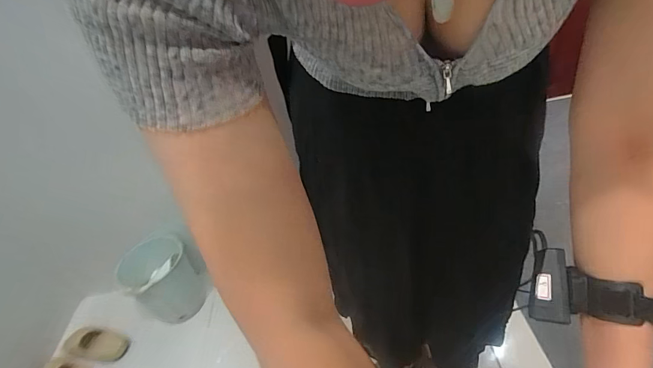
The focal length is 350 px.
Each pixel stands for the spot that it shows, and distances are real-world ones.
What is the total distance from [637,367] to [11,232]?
41.40 inches

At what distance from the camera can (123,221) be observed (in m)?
1.334

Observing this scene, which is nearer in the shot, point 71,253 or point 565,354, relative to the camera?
point 565,354

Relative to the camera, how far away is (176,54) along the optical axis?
0.199 meters

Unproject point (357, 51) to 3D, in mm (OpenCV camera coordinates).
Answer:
(24, -100, 265)

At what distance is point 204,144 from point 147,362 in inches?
53.02

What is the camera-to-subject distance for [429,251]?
23.34 inches

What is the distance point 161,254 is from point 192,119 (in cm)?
128.8

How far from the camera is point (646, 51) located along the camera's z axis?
237 millimetres

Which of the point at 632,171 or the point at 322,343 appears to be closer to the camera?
the point at 322,343

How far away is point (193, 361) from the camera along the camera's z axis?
4.003 feet

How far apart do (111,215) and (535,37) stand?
4.532 ft

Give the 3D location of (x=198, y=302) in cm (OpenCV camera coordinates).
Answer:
(-48.0, 44.6, 135.0)

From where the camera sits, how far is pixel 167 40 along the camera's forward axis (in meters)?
0.197

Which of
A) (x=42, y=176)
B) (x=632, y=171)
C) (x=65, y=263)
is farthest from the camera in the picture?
(x=65, y=263)

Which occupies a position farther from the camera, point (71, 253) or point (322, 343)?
point (71, 253)

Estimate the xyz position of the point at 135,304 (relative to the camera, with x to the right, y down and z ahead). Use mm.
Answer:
(-725, 456, 1376)

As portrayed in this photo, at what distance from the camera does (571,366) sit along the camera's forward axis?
96.1 cm

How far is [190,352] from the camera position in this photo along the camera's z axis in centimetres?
124.4

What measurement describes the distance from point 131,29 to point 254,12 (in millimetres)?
69

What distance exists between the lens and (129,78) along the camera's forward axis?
0.207 m

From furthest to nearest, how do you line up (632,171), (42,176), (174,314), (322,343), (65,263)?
1. (174,314)
2. (65,263)
3. (42,176)
4. (632,171)
5. (322,343)

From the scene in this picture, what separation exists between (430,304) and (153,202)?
1.292 metres
